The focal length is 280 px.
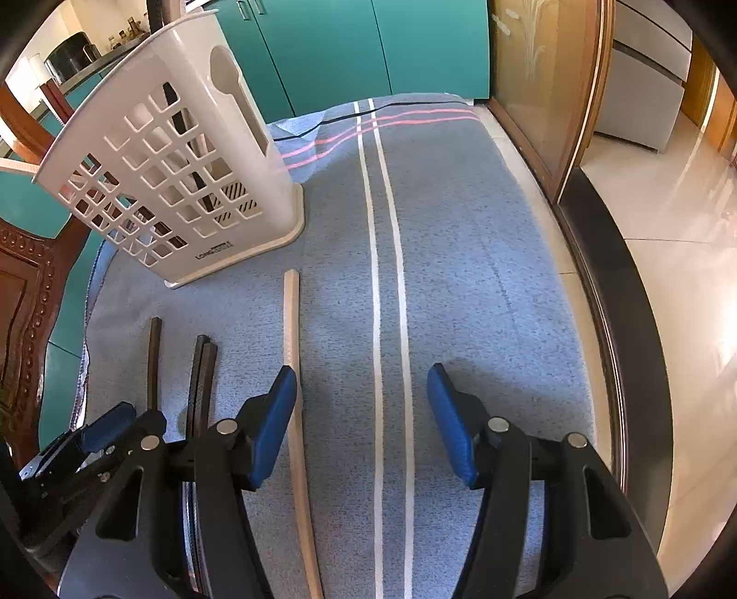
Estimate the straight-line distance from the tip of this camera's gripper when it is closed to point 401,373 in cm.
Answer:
1.7

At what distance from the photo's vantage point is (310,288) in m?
0.155

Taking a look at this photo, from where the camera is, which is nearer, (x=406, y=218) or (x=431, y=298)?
(x=431, y=298)

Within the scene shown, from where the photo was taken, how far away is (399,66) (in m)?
0.783

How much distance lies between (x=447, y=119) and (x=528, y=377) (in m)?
0.194

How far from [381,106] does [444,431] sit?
0.785 feet

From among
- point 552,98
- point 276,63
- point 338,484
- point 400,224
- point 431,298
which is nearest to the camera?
point 338,484

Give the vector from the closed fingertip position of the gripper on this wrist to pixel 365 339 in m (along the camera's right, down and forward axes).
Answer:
(-0.001, -0.018, 0.004)

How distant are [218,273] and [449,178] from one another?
16.8 centimetres

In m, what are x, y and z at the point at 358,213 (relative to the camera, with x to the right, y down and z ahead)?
(-0.004, -0.052, 0.167)

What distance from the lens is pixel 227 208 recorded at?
0.472 ft

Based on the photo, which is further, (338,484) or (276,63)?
(276,63)

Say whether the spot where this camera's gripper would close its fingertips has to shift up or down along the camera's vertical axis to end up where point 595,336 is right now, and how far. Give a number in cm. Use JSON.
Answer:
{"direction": "down", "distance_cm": 4.8}

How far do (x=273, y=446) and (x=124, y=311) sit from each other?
0.220 meters

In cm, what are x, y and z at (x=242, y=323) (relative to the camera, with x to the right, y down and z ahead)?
(-7.3, 1.4, 15.7)

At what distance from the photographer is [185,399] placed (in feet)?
0.471

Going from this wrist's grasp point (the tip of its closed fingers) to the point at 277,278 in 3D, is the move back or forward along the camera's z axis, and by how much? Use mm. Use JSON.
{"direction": "forward", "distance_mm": 35}

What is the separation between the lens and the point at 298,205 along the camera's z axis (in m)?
0.182

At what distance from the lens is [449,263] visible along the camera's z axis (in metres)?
0.137

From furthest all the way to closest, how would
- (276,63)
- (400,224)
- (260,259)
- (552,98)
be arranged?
(276,63) > (552,98) > (260,259) > (400,224)

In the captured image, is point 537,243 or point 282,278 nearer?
point 537,243

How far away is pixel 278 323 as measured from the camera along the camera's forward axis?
0.493 feet

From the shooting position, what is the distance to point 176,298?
0.594ft

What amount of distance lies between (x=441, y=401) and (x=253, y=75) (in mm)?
1218

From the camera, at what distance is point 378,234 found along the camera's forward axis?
0.156 meters

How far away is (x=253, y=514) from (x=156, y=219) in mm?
175

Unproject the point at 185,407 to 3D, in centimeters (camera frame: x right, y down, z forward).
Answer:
(-11.1, 6.6, 14.1)
